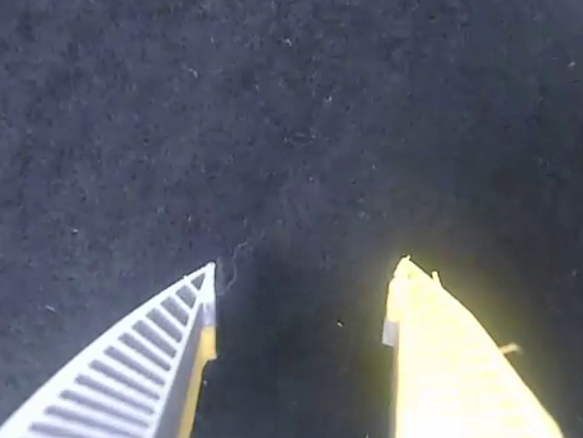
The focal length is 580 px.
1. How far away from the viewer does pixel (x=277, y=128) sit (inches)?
It's roughly 5.7 inches from the lens.
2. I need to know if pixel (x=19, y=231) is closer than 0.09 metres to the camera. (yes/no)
no
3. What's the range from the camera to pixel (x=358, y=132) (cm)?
Somewhere near 14.7 centimetres.
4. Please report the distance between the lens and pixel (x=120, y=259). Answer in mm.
Around 141 millimetres.
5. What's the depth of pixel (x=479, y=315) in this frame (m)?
Roughly 0.151 metres from the viewpoint.
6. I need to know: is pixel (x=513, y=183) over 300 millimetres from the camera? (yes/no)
no
